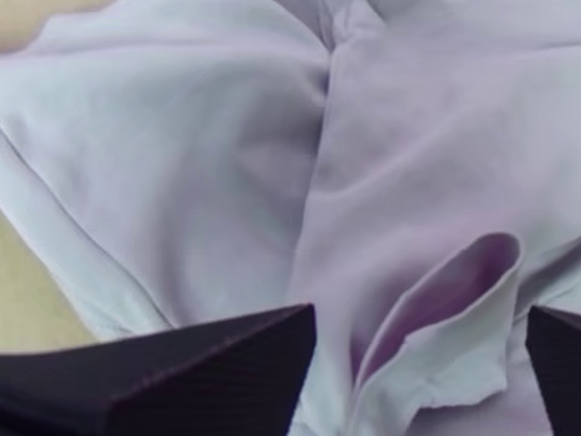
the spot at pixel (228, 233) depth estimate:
18.1 centimetres
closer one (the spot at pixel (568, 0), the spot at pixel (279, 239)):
the spot at pixel (279, 239)
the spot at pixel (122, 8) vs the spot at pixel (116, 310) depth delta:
2.5 centimetres
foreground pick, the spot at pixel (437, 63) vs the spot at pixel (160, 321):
the spot at pixel (160, 321)
